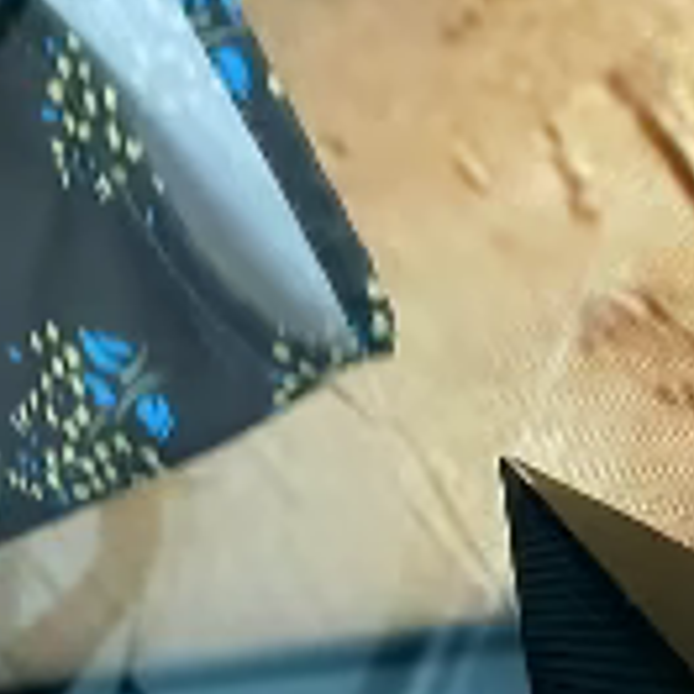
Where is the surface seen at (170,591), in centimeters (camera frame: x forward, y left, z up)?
(22.0, 3.2, -4.5)

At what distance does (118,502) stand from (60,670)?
5.4 cm

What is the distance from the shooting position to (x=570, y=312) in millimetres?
160

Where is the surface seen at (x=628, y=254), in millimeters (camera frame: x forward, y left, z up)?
(153, -35, 11)

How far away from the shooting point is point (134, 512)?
8.43 inches

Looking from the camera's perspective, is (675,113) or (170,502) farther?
(170,502)

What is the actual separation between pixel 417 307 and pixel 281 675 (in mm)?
84

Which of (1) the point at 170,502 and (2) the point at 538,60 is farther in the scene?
(1) the point at 170,502

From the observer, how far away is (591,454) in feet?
0.554

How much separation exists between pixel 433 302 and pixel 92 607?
106 mm

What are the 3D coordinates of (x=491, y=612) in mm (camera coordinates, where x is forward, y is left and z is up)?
(189, -22, -41)

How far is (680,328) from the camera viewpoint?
0.155 meters

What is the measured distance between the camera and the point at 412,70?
0.500ft

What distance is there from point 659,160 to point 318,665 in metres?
0.111

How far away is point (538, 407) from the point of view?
0.554 feet

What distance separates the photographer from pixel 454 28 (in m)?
0.148

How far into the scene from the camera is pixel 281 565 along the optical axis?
0.671ft

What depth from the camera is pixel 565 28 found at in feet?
0.470

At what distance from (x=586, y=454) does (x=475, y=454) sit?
16mm

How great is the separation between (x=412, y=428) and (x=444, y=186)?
1.54 inches
